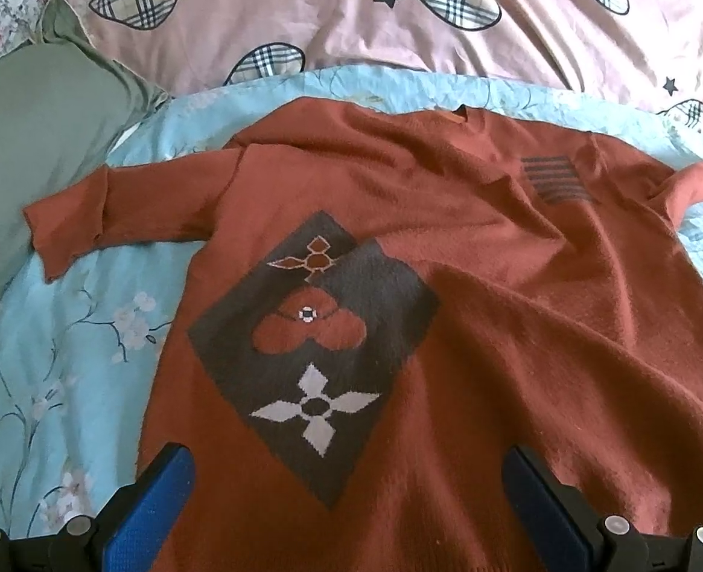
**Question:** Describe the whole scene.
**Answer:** A rust-orange sweater with dark patterned patches lies on a light blue floral sheet. Pink fabric with plaid shapes and stars is behind it, and a plain grey-green fabric item is at the left. Two gripper fingers with blue inner pads reach in from the bottom corners.

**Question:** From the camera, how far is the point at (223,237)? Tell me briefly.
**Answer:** Roughly 29 cm from the viewpoint.

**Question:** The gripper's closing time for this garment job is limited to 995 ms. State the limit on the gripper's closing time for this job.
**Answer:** The gripper's closing time is limited to 995 ms.

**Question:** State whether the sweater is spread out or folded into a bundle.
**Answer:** Spread out, with some wrinkles

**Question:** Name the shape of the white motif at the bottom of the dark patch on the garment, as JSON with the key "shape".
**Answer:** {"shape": "four-petaled flower"}

